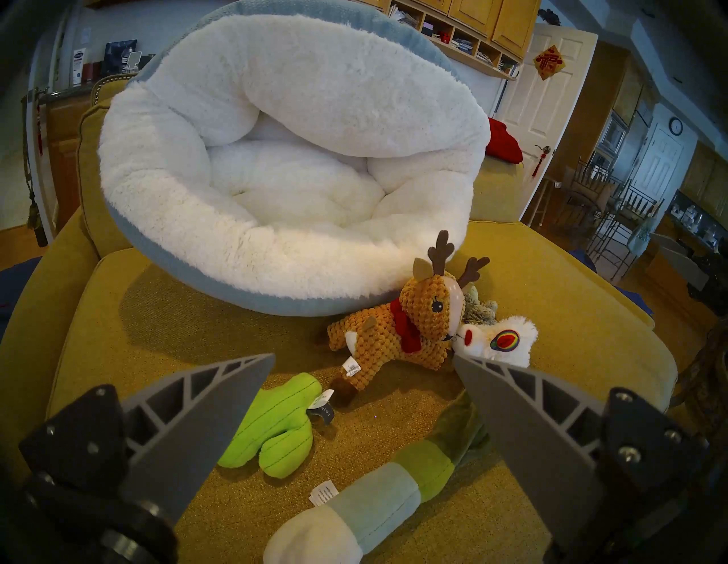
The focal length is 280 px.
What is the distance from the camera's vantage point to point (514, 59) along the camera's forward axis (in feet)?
6.172

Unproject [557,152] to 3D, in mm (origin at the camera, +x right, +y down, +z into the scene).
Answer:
(2082, -1399, 2647)

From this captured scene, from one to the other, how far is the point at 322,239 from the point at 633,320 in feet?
2.540

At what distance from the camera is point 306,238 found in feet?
0.925

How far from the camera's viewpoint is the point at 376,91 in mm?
298

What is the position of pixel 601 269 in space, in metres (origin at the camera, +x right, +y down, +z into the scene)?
(2.773, -0.160, 2.863)

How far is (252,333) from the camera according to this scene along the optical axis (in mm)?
316

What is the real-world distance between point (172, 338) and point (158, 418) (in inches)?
11.18

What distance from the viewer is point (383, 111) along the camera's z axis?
319 millimetres

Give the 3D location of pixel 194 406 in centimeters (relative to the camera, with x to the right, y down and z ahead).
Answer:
(-4.5, 3.3, 6.8)

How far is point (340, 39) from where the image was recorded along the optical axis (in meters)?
0.243

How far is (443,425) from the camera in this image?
0.236 meters

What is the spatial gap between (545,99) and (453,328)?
9.199ft

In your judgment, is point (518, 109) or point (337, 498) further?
point (518, 109)

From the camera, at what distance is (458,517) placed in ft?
0.656

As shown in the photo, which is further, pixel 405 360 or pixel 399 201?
pixel 399 201

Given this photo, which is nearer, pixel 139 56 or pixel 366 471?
pixel 366 471

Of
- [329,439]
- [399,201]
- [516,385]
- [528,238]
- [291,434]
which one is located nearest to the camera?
[516,385]

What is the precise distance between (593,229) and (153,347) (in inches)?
175.85

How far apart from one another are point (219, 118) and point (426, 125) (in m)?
0.270

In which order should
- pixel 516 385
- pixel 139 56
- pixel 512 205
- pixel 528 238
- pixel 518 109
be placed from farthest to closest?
1. pixel 518 109
2. pixel 139 56
3. pixel 512 205
4. pixel 528 238
5. pixel 516 385

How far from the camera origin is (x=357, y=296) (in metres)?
0.296

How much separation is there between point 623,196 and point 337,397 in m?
4.176
